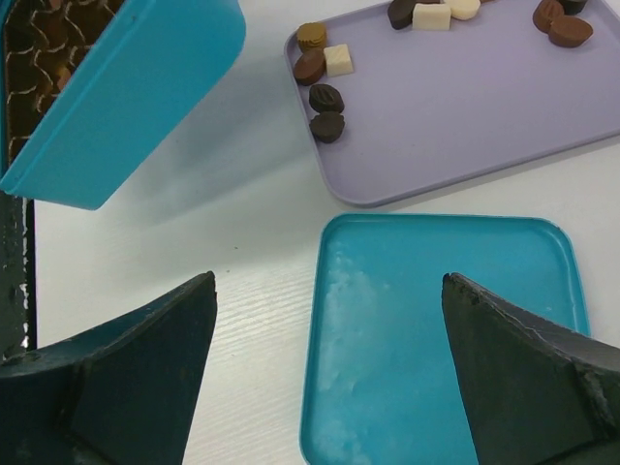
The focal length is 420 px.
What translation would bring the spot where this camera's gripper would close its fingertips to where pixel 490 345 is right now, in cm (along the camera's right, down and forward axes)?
(3.8, 1.1, -4.8)

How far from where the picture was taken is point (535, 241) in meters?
0.30

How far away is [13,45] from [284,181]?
221 mm

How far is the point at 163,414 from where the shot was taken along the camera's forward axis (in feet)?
0.34

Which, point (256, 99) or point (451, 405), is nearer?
point (451, 405)

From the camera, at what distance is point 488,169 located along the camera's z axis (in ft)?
1.09

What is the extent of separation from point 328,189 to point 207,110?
0.520ft

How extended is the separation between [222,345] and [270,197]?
12.7 centimetres

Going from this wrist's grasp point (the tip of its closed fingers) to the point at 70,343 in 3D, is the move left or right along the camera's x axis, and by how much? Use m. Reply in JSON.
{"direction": "left", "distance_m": 0.056}

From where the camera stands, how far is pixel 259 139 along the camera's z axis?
15.35 inches

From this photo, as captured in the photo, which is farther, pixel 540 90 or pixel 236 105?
pixel 236 105

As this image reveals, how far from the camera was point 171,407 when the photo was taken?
10.9 centimetres

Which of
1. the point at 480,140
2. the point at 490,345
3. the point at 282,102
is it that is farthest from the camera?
the point at 282,102

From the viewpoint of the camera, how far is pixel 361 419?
0.898ft

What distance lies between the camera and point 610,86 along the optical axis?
351 millimetres

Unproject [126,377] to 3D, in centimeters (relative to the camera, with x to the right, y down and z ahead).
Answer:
(-3.7, 2.9, 8.6)

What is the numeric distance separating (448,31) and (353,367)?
33.4 cm

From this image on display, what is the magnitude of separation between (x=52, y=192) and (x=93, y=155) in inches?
1.52

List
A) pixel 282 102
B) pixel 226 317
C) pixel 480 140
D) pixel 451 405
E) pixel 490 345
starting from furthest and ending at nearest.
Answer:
pixel 282 102, pixel 480 140, pixel 226 317, pixel 451 405, pixel 490 345

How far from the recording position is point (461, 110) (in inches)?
14.37

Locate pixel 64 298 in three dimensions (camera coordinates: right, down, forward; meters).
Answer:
(-0.201, 0.054, 0.352)

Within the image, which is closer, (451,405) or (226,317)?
(451,405)

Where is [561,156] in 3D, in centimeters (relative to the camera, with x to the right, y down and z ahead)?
(20.7, -6.3, 33.3)

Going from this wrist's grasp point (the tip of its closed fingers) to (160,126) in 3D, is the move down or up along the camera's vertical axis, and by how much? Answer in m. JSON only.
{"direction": "up", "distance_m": 0.084}

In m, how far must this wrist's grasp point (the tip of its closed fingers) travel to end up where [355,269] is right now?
0.17

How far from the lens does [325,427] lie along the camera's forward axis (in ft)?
0.90

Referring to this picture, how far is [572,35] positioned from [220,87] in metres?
0.33
